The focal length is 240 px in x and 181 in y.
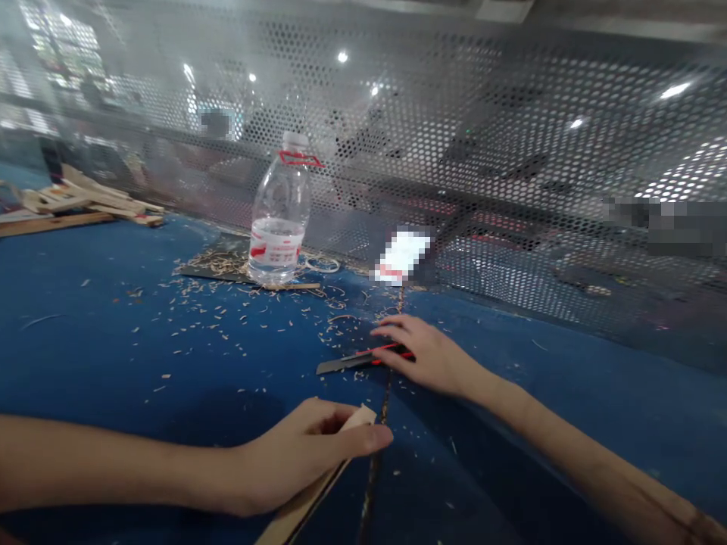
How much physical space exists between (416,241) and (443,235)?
0.05 metres

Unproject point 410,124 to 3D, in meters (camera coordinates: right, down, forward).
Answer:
(0.413, -1.844, 2.381)

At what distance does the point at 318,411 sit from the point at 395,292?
14.98 inches

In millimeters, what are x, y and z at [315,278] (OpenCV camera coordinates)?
(-106, 16, 498)

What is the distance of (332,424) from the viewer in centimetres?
19.5

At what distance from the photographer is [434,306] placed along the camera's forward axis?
546 millimetres

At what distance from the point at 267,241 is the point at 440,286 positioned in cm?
46.5

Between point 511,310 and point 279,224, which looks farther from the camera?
point 511,310

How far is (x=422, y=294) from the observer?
57.4 centimetres

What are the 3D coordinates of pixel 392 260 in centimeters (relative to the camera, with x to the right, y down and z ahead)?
(6.0, -3.5, 55.0)

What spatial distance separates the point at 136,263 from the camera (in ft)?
1.26

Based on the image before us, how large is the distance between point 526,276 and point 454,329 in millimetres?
579

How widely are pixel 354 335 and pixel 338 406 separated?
6.94 inches

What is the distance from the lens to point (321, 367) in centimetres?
30.8

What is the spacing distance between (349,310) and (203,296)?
26.1 cm

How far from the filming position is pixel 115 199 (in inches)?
20.97

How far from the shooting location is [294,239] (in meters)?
0.39

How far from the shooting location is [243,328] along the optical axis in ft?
1.06

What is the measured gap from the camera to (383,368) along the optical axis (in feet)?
1.12
